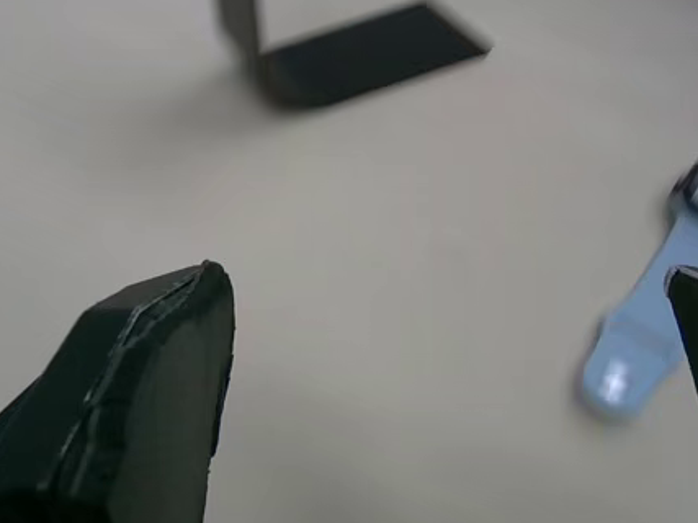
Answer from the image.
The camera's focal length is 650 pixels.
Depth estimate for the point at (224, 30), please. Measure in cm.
I'd say 28.0 centimeters.
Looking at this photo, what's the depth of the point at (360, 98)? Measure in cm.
It's 27.6 centimeters away.
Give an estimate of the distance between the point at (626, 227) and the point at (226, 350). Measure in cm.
The distance is about 17.5 centimeters.
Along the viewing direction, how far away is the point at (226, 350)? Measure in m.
Somewhere near 0.097 meters.
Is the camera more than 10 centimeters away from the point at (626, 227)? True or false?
True.
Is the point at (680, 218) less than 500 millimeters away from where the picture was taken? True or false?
True.
